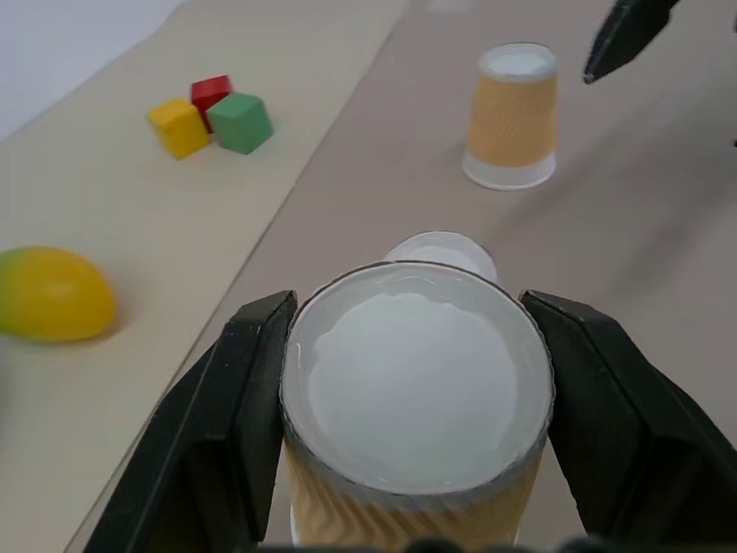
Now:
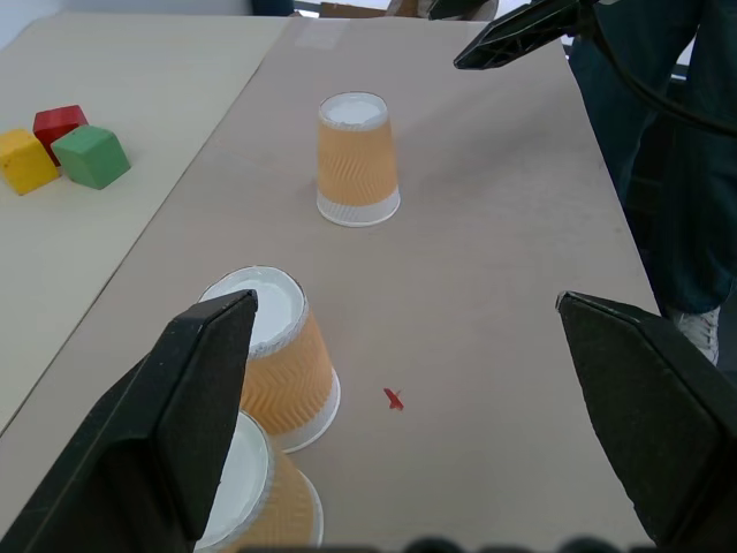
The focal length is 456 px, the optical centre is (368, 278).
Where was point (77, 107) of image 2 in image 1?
[226, 77]
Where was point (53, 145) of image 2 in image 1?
[209, 112]
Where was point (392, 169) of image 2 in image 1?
[553, 127]
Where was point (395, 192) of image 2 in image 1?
[551, 156]
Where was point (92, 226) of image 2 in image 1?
[242, 188]
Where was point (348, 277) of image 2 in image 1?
[502, 241]
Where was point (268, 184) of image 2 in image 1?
[410, 148]
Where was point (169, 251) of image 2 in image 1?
[316, 212]
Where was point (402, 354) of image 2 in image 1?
hidden
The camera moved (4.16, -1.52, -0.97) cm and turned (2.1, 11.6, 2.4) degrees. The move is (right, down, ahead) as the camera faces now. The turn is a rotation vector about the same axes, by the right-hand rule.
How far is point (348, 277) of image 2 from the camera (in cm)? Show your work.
Same point in image 1: (502, 241)
Lens distortion: small
Corrected for the turn = (502, 241) rotated by (-2.1, -11.6, -2.4) degrees = (405, 255)
Shift in x = 405 - 348 = 57 px
Pixels from centre = 405 - 368 = 37 px
Depth = (focal length * move right - pixels from centre * move ahead) / shift = (456 * 4.16 - 37 * (-0.97)) / 57 = (1896.96 - (-35.89)) / 57 = 1932.85 / 57 = 33.9 cm
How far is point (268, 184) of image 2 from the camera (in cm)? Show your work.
Same point in image 1: (410, 148)
Lens distortion: small
Corrected for the turn = (410, 148) rotated by (-2.1, -11.6, -2.4) degrees = (312, 166)
Shift in x = 312 - 268 = 44 px
Pixels from centre = 312 - 368 = -56 px
Depth = (focal length * move right - pixels from centre * move ahead) / shift = (456 * 4.16 - (-56) * (-0.97)) / 44 = (1896.96 - 54.32) / 44 = 1842.64 / 44 = 41.9 cm
